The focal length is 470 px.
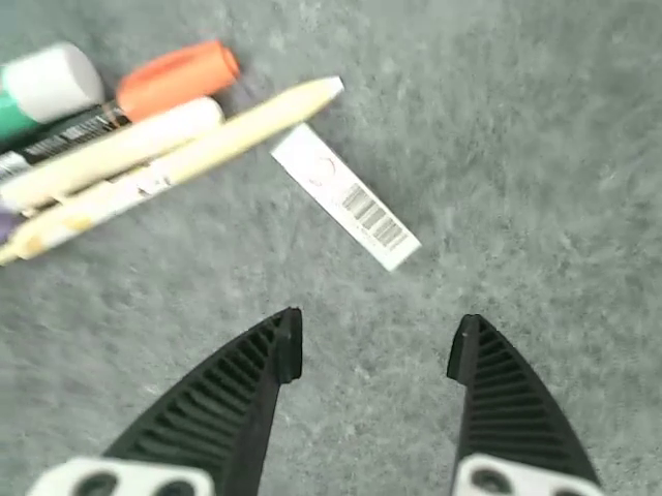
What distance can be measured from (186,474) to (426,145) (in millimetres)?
130

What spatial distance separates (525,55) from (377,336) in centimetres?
11.5

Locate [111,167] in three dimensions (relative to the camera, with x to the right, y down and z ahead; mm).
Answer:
(-78, -28, 159)

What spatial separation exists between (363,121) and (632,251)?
0.366 feet

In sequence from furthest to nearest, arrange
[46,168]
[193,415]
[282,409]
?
[282,409] → [46,168] → [193,415]

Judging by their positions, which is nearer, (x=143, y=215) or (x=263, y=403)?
(x=263, y=403)

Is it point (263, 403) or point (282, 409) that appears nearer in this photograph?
point (263, 403)

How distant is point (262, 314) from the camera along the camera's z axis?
18.4 cm

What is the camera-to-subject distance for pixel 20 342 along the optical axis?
188 millimetres

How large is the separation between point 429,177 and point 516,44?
5.2 centimetres

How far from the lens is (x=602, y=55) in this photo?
0.16 m

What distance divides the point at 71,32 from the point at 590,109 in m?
0.18

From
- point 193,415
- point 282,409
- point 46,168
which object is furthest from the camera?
point 282,409

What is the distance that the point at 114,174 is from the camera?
0.535 ft

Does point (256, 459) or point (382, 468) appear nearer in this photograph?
point (256, 459)

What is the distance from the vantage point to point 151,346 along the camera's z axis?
18.7cm

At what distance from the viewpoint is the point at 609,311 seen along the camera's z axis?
0.18 m

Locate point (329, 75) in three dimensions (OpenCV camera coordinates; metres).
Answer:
(-0.004, -0.060, 0.161)

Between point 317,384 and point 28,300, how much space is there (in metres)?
0.12

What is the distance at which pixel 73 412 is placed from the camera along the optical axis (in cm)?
19.6

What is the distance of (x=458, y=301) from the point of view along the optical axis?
0.594ft

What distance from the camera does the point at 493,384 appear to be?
0.326ft

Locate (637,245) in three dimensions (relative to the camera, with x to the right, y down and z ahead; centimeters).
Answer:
(11.1, -0.1, 17.4)
